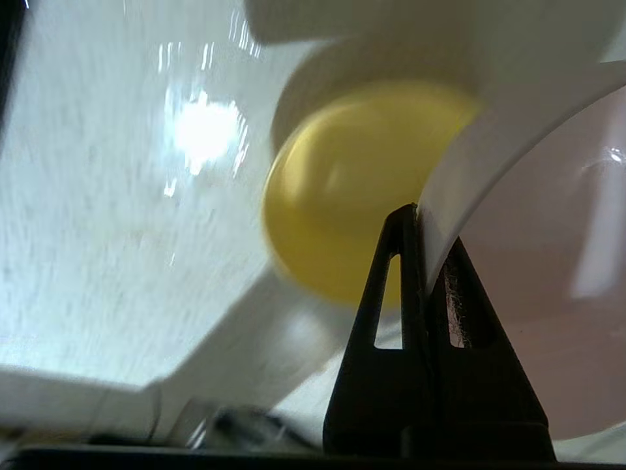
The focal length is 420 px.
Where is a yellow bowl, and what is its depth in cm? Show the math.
Pixel: (360, 155)
Endpoints: (289, 274), (409, 81)
Span in the image = sqrt((409 - 289)**2 + (274 - 81)**2) = 227 px
Physical span ~ 12.9 cm
Depth = focal length * physical span / span in the image = 420 * 12.9 / 227 = 23.9 cm
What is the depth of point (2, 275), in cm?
22.8
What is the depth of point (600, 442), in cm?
54.0
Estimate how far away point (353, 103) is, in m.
0.23
